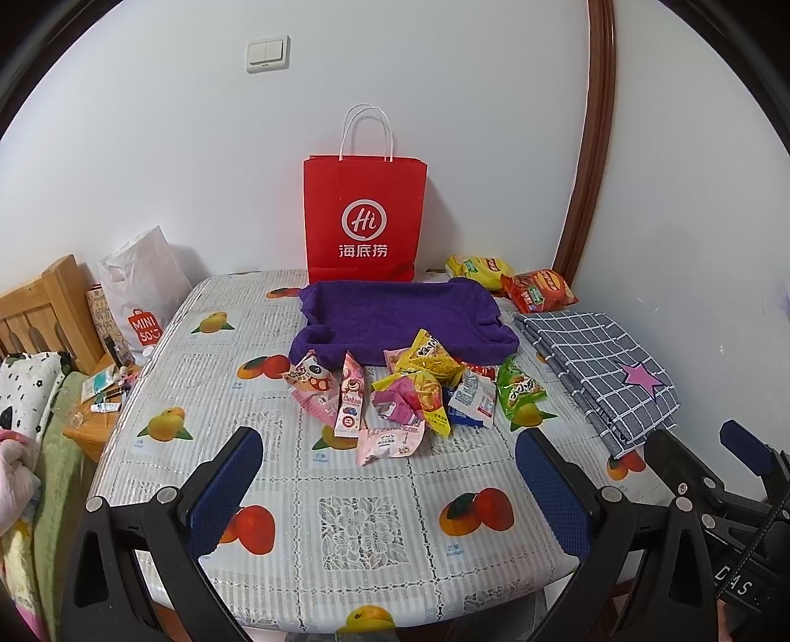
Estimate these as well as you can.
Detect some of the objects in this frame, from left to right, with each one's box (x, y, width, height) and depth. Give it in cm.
- white plastic bag: [97, 226, 95, 137], 47.6 cm
- pink snack package: [282, 350, 58, 76], 33.6 cm
- purple towel: [289, 278, 229, 92], 53.3 cm
- red paper bag: [304, 104, 123, 179], 53.0 cm
- pink snack package: [334, 351, 31, 87], 34.5 cm
- pink snack package: [356, 387, 69, 79], 31.7 cm
- yellow snack package: [372, 370, 78, 68], 33.8 cm
- pink snack package: [382, 377, 42, 41], 33.4 cm
- pink snack package: [383, 347, 27, 28], 40.7 cm
- yellow snack package: [395, 329, 69, 59], 38.3 cm
- yellow snack package: [445, 255, 68, 36], 66.5 cm
- green snack package: [496, 355, 51, 66], 38.0 cm
- red chip bag: [501, 269, 78, 45], 60.6 cm
- gray plaid cloth: [514, 311, 165, 147], 38.1 cm

